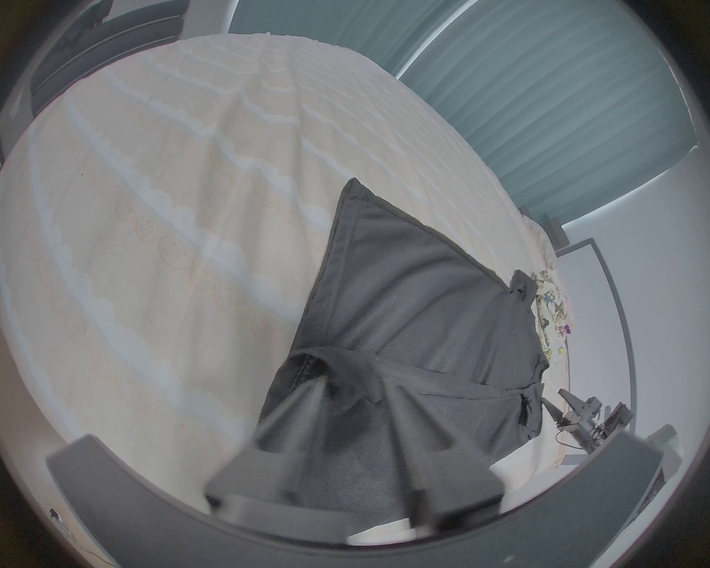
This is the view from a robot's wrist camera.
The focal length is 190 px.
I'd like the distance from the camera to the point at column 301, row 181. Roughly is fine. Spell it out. Fifteen centimetres
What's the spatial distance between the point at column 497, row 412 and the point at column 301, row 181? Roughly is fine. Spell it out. Thirty-four centimetres
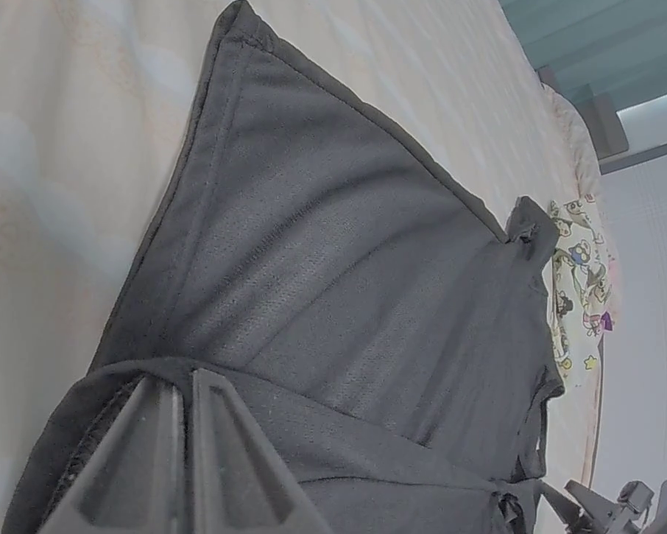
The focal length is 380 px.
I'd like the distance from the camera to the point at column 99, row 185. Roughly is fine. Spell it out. Eleven centimetres
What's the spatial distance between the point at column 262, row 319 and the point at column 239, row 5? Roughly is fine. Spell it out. Fourteen centimetres
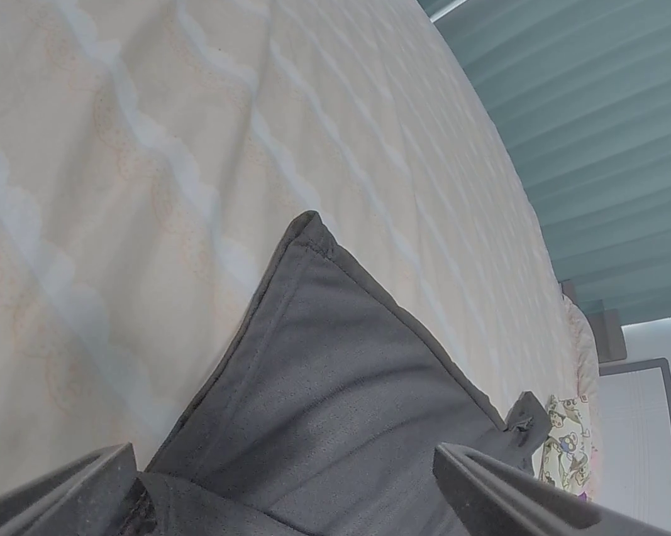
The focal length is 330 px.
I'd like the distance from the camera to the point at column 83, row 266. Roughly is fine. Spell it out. Ten centimetres
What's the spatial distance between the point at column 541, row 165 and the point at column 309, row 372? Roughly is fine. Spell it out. One hundred sixty centimetres
